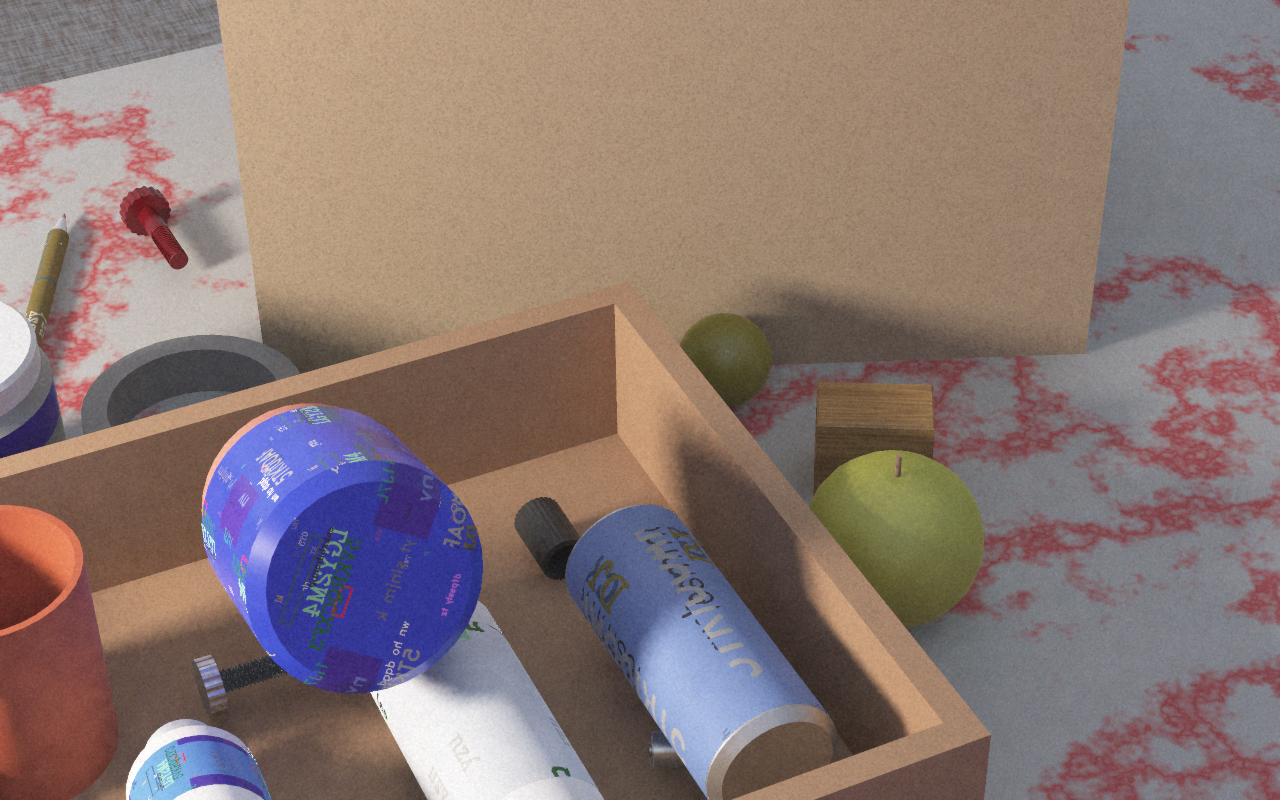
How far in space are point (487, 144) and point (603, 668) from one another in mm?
237

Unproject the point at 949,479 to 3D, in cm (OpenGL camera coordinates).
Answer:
(12.3, -3.2, -98.0)

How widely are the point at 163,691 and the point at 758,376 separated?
0.979 feet

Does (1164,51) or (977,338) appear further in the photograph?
(1164,51)

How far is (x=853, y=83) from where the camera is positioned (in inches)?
41.29

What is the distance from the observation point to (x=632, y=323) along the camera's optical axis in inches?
41.04

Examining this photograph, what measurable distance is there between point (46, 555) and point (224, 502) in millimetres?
87

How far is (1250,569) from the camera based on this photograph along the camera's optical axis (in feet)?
3.371

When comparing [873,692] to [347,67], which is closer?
[873,692]

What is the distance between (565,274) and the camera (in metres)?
1.104

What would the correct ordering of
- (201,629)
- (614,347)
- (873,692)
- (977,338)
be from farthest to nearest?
(977,338) → (614,347) → (201,629) → (873,692)

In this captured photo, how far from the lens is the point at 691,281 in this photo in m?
1.110

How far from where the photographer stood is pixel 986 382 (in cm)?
112.9

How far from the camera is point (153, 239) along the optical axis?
1207 mm

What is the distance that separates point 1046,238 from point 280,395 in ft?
1.152

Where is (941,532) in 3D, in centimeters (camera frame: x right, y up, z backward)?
(11.8, -5.2, -96.2)

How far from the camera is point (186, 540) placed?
1026mm
